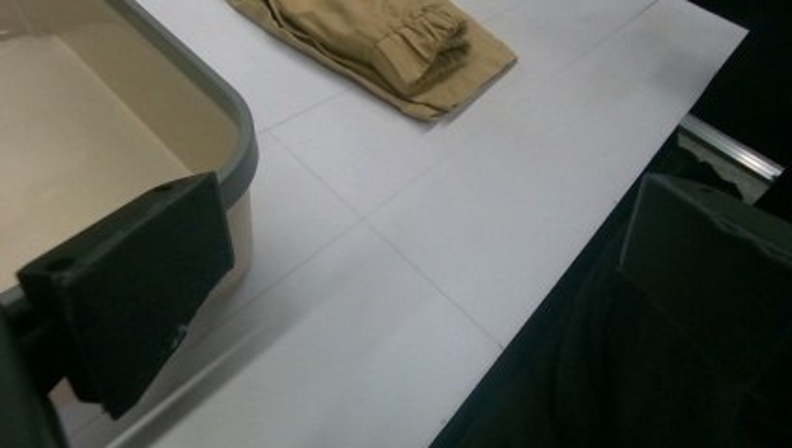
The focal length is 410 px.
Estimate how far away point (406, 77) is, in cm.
28.5
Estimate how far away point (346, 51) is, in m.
0.30
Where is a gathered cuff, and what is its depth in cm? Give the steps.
Position in the image: (421, 51)
Edges: (405, 23), (444, 76)
Size in pixels = sqrt((444 - 405)^2 + (76 - 23)^2) = 66 px
Physical size ≈ 4.9 cm
Distance = focal length * physical size / size in pixels = 410 * 4.9 / 66 = 30.4 cm
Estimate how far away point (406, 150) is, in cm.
27.6
